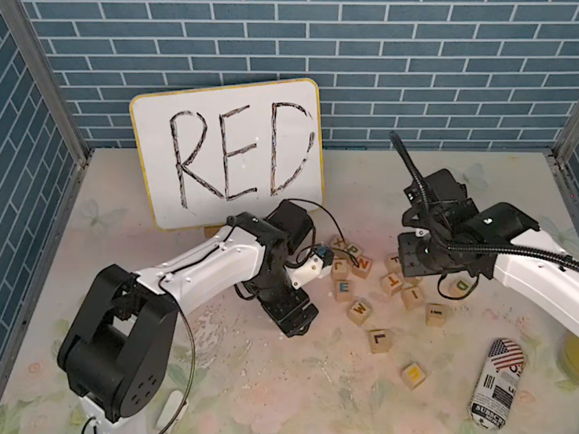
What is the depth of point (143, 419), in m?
0.586
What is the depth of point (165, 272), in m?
0.537
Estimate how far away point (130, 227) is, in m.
1.093
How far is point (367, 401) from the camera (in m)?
0.860
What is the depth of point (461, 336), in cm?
93.9
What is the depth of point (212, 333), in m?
0.938
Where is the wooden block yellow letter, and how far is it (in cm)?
(412, 375), 85.8 cm
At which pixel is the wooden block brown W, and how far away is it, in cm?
(359, 310), 93.7 cm
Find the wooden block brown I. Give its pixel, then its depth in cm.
(412, 297), 96.0 cm
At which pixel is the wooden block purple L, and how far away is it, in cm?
(380, 340), 89.7 cm
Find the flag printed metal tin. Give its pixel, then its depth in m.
(505, 360), 0.876 m
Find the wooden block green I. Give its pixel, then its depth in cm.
(436, 312), 93.7 cm
